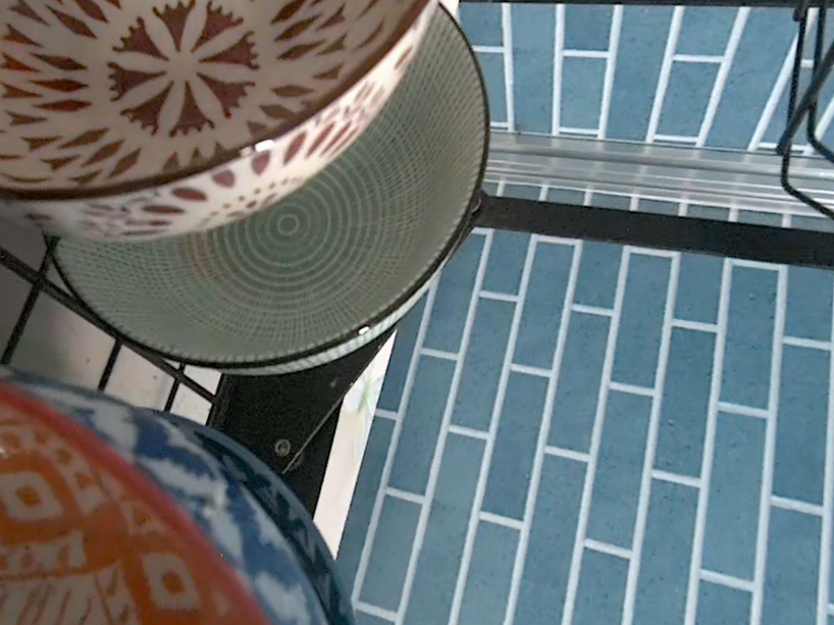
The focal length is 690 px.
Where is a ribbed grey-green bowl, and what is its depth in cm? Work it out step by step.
Location: (271, 294)
Opposite edges: (133, 341), (487, 125)
Span in pixels = √((487 − 133)² + (341 − 125)²) = 415 px
True span ≈ 9.7 cm
Distance = focal length × true span / span in pixels = 690 × 9.7 / 415 = 16.1 cm
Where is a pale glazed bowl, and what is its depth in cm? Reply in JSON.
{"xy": [163, 25], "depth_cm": 15.8}
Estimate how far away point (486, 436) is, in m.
0.590
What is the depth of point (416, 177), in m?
0.171
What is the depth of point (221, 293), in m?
0.172
